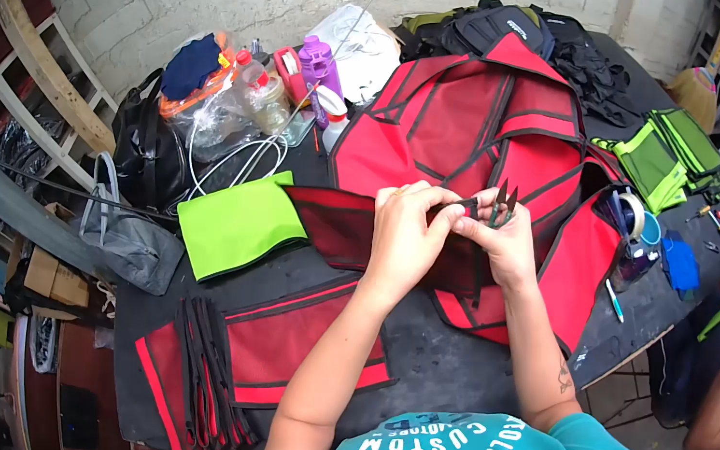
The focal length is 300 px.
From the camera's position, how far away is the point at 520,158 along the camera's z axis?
0.47 m

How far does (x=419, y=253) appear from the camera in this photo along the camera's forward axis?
0.843 feet

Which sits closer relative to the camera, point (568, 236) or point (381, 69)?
point (568, 236)

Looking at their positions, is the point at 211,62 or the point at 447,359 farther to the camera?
the point at 211,62

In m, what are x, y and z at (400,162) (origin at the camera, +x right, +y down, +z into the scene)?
(0.072, -0.111, 0.517)

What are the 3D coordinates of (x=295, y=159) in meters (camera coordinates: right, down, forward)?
(-0.151, -0.154, 0.675)

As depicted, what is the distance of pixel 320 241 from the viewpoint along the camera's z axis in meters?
0.48

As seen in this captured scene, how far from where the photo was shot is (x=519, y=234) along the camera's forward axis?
27.9cm

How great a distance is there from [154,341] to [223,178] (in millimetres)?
419

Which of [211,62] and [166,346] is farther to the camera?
[211,62]

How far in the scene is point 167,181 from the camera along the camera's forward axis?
1.854ft

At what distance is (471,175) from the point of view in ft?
1.50

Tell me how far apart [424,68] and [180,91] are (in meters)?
0.54

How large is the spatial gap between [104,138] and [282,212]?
740mm

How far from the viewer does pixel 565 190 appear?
1.228 feet

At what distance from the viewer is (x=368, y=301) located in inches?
10.34

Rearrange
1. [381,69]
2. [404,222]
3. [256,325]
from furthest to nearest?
[381,69] > [256,325] > [404,222]

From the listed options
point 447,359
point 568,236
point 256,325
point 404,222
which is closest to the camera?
point 404,222

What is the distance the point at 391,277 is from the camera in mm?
259

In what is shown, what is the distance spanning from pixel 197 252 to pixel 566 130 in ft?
2.33

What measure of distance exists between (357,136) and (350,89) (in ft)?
0.83

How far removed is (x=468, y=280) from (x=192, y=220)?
52.4 cm

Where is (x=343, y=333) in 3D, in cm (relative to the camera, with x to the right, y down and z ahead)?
(-1.6, 10.2, 27.0)
